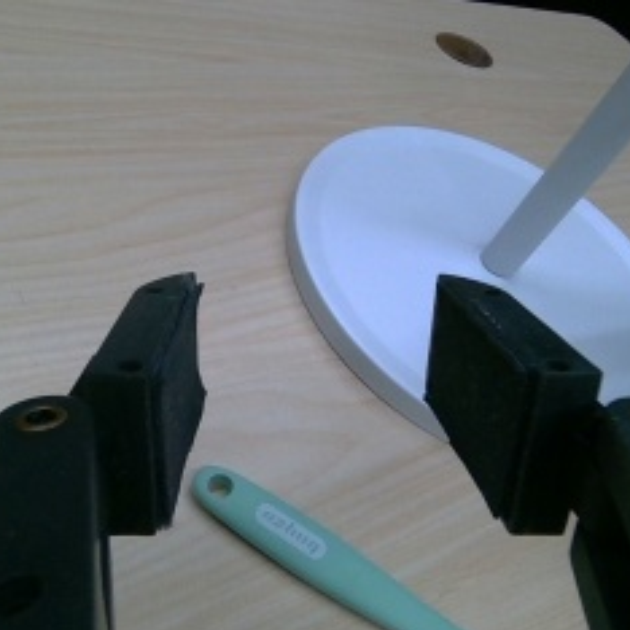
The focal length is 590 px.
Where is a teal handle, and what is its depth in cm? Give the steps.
Position in the image: (275, 529)
Edges: (315, 589), (346, 544)
Apparent span = sqrt((346 - 315)^2 + (589 - 544)^2) = 55 px
Actual span ≈ 1.6 cm
Depth = focal length * actual span / apparent span = 590 * 1.6 / 55 = 17.2 cm
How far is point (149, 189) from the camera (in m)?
0.27
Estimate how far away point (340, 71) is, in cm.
38.3
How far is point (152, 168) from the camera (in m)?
0.28
